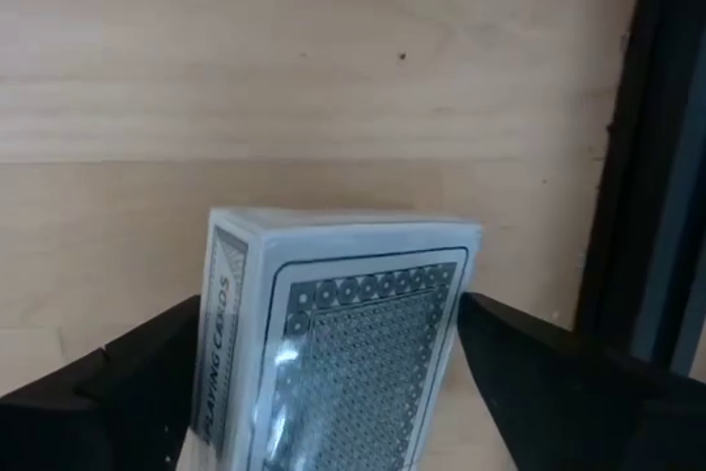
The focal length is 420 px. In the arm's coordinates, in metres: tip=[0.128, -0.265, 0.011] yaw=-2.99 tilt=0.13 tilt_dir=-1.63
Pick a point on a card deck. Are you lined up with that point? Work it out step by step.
Card deck: pixel (337, 326)
Where the gripper would land: (333, 309)
Offset right in the image ≈ -0.002 m
Offset up in the image ≈ 0.005 m, ignoring height (the point only appears below the landing spot because of the viewpoint)
Image right, in the arm's axes = (cos(yaw), sin(yaw)) = (cos(-2.99), sin(-2.99)) = (-0.989, -0.151)
Image up, in the arm's axes = (-sin(yaw), cos(yaw)) = (0.151, -0.989)
Move = offset right × image right + offset up × image up = -0.002 × (-0.989, -0.151) + 0.005 × (0.151, -0.989) = (0.003, -0.005) m
Goal = tip + move = (0.128, -0.265) + (0.003, -0.005) = (0.131, -0.270) m
Length of the move = √(0.003² + (-0.005)²) = 0.006 m
Lined up (within 0.02 m)? 0.006 < 0.02, so yes
